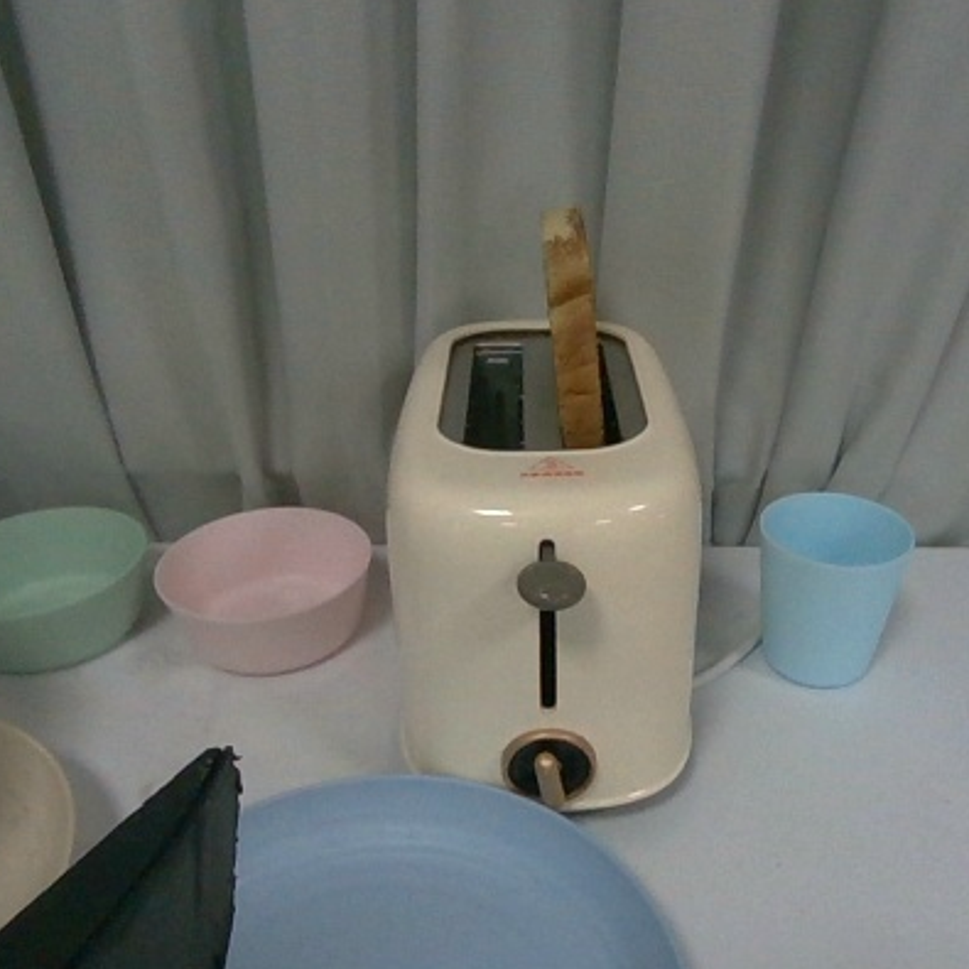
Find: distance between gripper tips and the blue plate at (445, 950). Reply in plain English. 30.4 centimetres.
